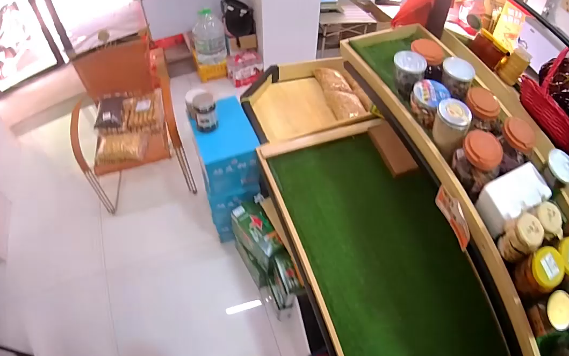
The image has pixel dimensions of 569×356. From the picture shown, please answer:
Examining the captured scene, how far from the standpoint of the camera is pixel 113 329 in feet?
4.63

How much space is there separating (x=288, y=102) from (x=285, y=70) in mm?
226

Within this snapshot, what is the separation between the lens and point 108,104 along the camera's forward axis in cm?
159.0

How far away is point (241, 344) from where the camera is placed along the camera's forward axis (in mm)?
1482

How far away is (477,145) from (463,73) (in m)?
0.23

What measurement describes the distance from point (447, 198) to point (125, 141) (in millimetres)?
1428

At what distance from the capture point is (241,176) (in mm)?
1423

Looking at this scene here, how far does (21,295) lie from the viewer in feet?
4.84

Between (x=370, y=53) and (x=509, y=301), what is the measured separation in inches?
30.15

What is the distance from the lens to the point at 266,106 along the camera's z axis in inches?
62.54

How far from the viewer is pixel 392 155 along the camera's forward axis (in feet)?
4.15

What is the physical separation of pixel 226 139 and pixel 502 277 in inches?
42.93

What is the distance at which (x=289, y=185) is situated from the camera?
122.7 cm

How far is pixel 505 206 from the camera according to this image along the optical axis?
2.001 ft

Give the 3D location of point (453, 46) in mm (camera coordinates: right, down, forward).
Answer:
(605, -489, 1002)

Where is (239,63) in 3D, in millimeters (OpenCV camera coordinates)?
(-330, -918, 2512)

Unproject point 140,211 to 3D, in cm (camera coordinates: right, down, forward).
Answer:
(-87.1, 18.7, 187.4)
